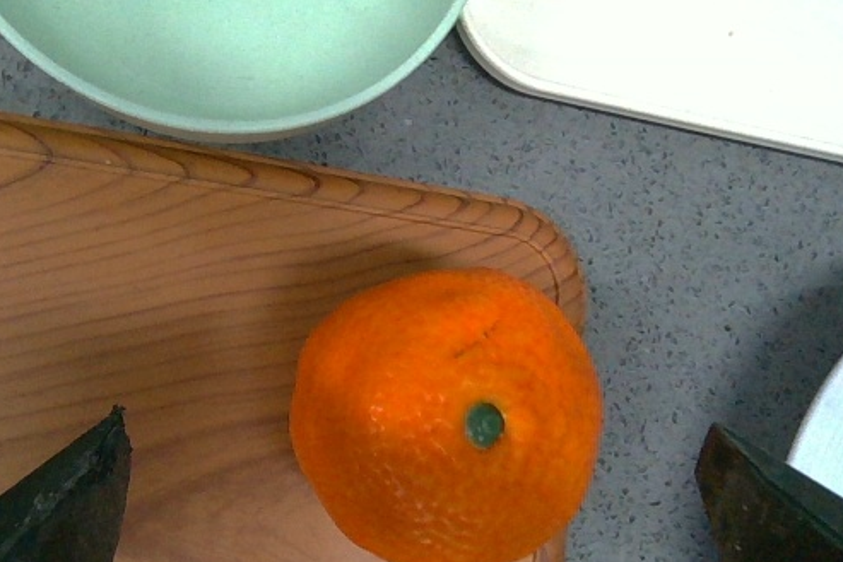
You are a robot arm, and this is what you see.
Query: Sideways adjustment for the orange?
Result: right: 1.0 cm
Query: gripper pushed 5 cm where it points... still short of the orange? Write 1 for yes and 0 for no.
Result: 0
